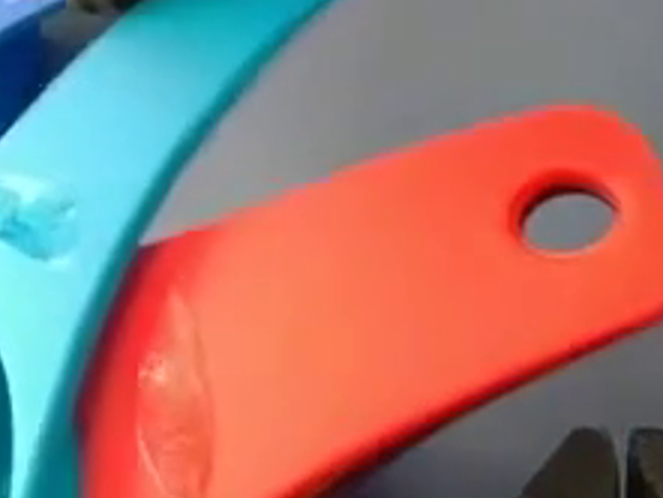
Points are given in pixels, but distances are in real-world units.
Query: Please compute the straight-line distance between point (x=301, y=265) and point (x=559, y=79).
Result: 80 mm
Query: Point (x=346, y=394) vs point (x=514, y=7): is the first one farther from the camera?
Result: no
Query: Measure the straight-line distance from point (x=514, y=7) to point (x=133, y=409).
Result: 108 mm
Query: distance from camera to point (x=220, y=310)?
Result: 100 mm
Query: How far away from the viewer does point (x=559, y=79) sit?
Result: 161 mm
